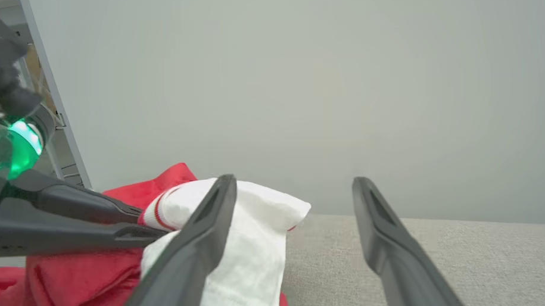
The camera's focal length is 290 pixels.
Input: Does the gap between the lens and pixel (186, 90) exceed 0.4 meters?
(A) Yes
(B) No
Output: A
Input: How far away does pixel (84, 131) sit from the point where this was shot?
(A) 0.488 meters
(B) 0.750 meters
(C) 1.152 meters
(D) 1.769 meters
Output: B
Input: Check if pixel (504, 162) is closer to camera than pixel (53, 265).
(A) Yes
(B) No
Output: B
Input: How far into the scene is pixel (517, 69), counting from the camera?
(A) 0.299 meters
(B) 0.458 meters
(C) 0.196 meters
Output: B
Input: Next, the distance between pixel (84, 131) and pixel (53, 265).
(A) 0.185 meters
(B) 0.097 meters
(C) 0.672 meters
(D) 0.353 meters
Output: C
